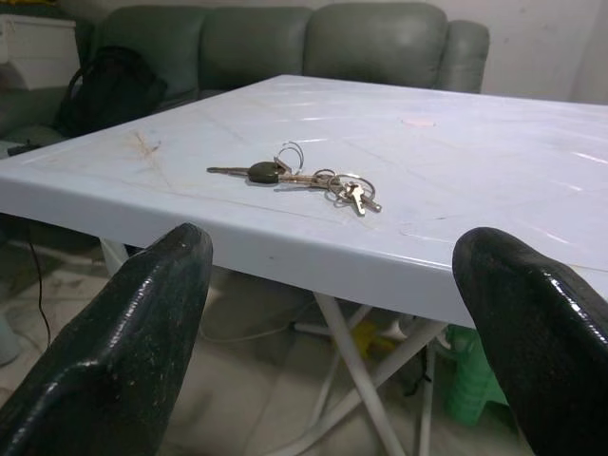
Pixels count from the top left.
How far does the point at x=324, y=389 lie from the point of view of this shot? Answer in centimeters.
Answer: 98.9 cm
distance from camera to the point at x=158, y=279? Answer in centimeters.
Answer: 7.0 cm
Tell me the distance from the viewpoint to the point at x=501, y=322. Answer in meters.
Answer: 0.079 m
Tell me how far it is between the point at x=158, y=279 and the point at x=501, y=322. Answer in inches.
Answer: 2.7 in
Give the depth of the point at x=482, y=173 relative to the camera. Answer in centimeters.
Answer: 36.0 cm
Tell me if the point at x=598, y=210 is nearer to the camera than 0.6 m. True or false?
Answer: true
